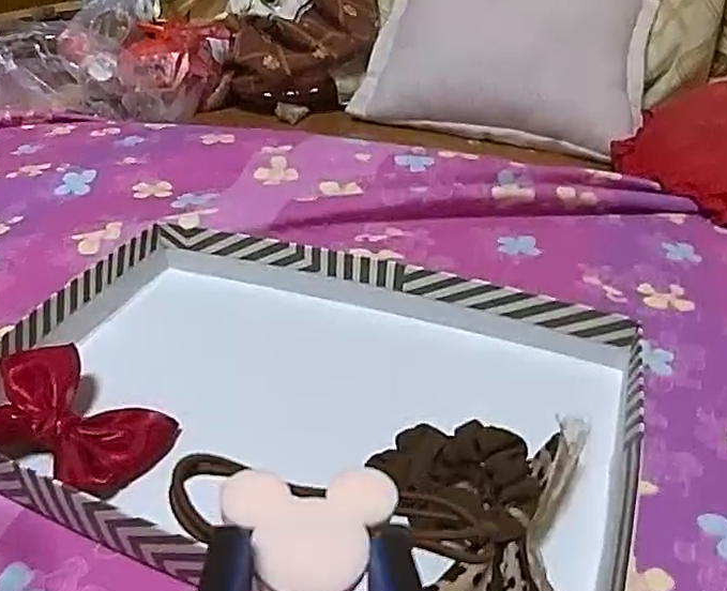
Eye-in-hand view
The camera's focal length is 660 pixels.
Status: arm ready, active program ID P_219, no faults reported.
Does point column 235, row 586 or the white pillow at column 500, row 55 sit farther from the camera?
The white pillow at column 500, row 55.

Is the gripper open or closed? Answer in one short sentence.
It can't be told from this view, as a pale mouse-shaped piece hides the space between the dark parts.

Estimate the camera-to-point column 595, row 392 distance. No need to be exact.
353 mm.

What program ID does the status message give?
The program ID is P_219.

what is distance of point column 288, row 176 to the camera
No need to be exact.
612 mm.

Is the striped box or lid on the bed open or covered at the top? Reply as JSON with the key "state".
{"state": "open"}

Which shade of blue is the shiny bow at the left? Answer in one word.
Red

